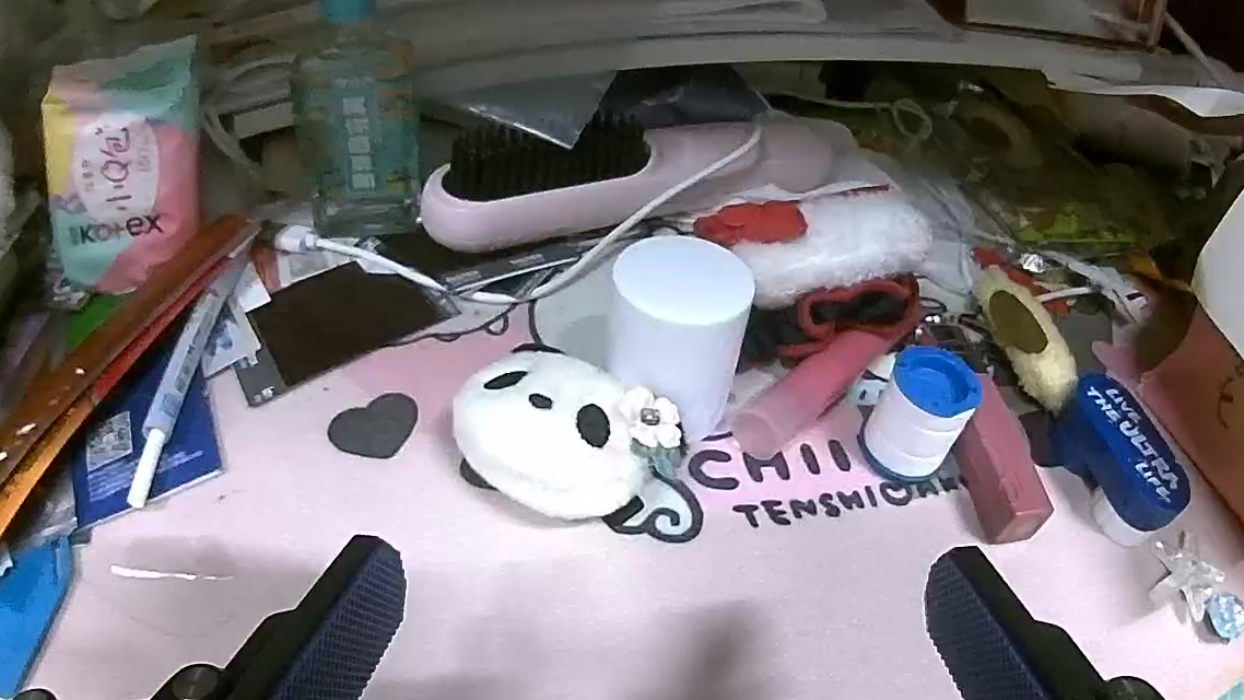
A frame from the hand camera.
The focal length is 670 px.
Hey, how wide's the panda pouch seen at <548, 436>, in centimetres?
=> The panda pouch seen at <548, 436>: about 5.7 cm.
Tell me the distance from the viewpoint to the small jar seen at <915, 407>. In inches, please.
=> Approximately 7.2 in.
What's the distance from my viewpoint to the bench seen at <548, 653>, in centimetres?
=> It's roughly 15.4 cm from the lens.
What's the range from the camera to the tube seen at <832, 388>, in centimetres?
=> It's 21.5 cm away.
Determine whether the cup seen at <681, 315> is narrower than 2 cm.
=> No
